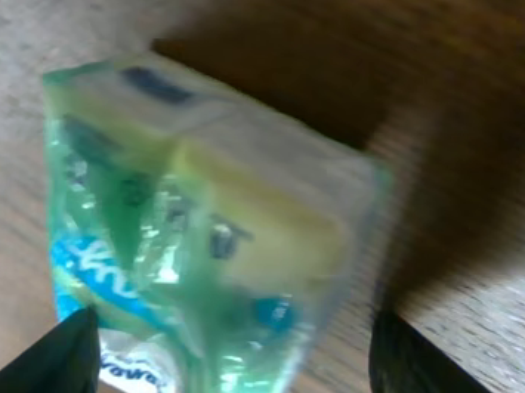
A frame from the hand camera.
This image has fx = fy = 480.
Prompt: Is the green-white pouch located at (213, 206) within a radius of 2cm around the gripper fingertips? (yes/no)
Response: No

